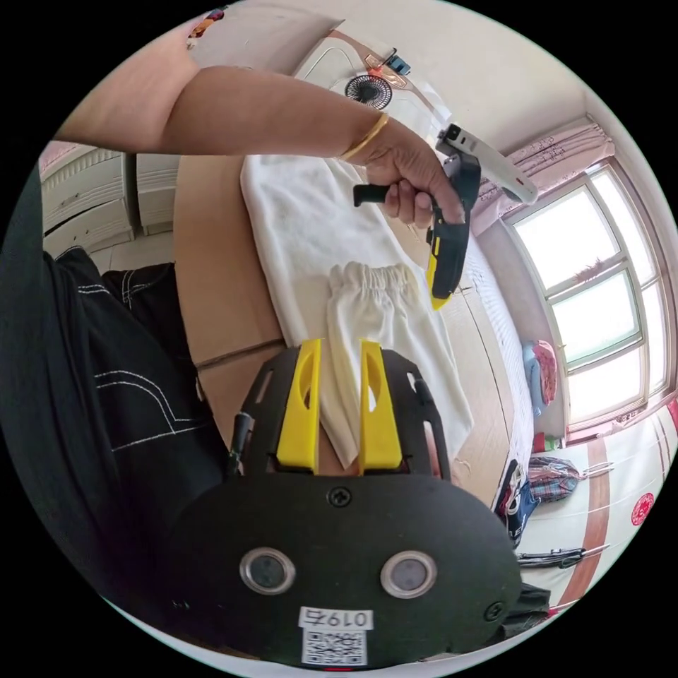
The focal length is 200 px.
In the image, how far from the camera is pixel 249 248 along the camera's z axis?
0.763 feet

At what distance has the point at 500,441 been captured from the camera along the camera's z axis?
1.508ft

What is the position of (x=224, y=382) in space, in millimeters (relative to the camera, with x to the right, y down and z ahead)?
(-120, 38, 181)

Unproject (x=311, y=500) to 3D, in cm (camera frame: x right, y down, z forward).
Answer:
(-0.8, 4.2, 4.4)

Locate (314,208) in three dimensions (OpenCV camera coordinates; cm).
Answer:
(-4.6, -23.7, 29.5)

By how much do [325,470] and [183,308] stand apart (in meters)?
0.240

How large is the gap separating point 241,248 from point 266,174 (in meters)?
0.168

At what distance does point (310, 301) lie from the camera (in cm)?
24.3

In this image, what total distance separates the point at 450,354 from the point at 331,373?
0.867 feet

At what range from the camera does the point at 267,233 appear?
9.19 inches

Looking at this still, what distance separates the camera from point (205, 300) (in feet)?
0.617

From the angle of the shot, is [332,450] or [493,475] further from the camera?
[493,475]

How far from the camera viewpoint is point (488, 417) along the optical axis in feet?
1.467

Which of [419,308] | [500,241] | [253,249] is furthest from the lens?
[500,241]

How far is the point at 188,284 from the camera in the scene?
181 mm

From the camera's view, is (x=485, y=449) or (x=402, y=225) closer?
(x=485, y=449)

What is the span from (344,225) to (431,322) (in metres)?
0.241

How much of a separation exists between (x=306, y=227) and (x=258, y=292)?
0.456ft

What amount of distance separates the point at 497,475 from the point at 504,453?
0.332 feet

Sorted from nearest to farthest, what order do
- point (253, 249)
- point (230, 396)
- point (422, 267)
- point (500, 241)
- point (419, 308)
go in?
1. point (230, 396)
2. point (253, 249)
3. point (419, 308)
4. point (422, 267)
5. point (500, 241)

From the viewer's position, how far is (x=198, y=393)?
0.172 meters

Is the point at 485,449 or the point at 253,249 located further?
the point at 485,449

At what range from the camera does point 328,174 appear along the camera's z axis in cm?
32.9
